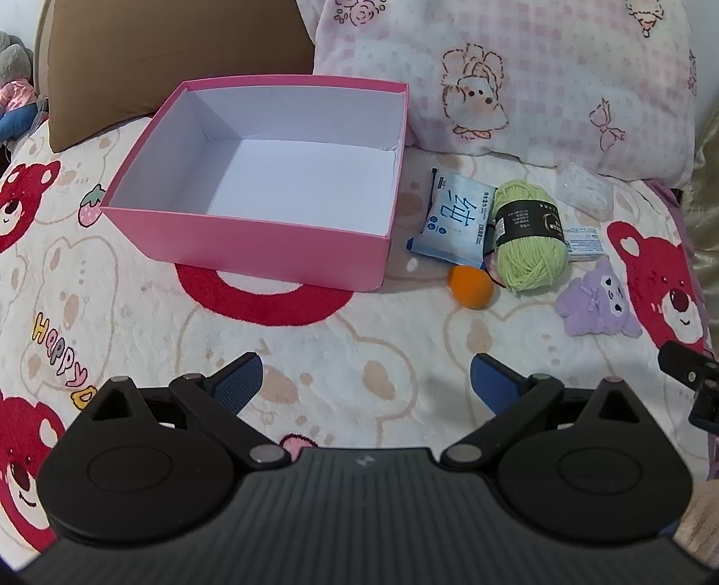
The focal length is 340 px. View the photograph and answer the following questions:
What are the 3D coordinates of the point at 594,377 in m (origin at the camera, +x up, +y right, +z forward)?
(-0.109, 0.252, 0.291)

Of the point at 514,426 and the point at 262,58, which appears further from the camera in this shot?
the point at 262,58

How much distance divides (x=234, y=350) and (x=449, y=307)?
218 millimetres

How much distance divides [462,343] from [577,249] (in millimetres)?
190

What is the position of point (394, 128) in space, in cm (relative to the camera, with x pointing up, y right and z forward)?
(18.1, 3.7, 38.1)

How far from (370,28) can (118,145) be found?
17.69 inches

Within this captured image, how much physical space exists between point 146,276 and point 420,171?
1.182 feet

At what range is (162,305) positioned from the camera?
318mm

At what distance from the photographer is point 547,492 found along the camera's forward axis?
44mm

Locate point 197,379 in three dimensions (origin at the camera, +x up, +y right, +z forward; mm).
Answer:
(-33, -54, 96)

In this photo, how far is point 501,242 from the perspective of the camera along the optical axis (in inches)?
12.73

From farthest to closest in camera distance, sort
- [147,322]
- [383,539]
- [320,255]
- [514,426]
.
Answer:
1. [147,322]
2. [320,255]
3. [514,426]
4. [383,539]

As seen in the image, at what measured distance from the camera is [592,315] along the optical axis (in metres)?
0.295

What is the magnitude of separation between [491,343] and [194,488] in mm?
313

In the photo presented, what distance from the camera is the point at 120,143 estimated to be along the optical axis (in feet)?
1.416

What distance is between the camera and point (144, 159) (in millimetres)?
302

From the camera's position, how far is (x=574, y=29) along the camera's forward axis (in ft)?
0.932

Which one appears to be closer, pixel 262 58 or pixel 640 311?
pixel 640 311

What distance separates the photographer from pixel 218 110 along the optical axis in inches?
14.75

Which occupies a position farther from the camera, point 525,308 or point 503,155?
point 503,155

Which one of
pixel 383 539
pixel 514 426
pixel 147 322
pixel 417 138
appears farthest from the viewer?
pixel 417 138

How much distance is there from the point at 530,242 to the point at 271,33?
0.437 m

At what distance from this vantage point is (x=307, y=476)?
0.054 m
